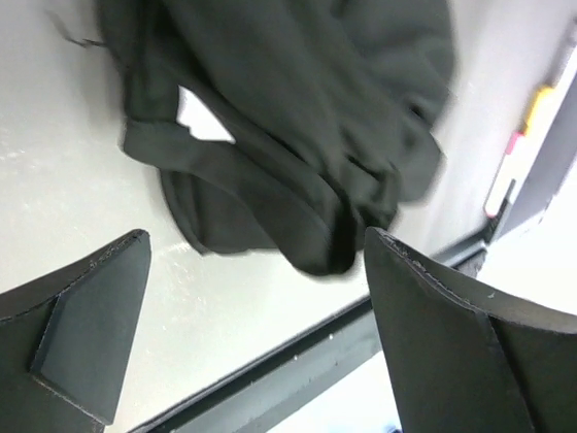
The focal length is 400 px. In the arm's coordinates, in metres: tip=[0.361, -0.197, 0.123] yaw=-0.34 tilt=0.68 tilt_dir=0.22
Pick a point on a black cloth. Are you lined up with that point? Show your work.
Black cloth: at (312, 41)
Going straight down, the gripper lands at: (178, 169)
Gap right in the image ≈ 0.048 m
Gap up in the image ≈ 0.060 m
Image right, in the arm's axes = (cos(yaw), sin(yaw)) = (cos(-0.34), sin(-0.34)) = (0.943, -0.333)
Image up, in the arm's axes = (-sin(yaw), cos(yaw)) = (0.333, 0.943)
Move = gap right * image right + gap up * image up = 0.048 * (0.943, -0.333) + 0.060 * (0.333, 0.943) = (0.065, 0.041) m
New position = tip + move = (0.361, -0.197) + (0.065, 0.041) = (0.426, -0.156) m
Length of the move = sqrt(0.065^2 + 0.041^2) = 0.077 m
Lined up (within 0.02 m)? 0.077 >= 0.02, so no
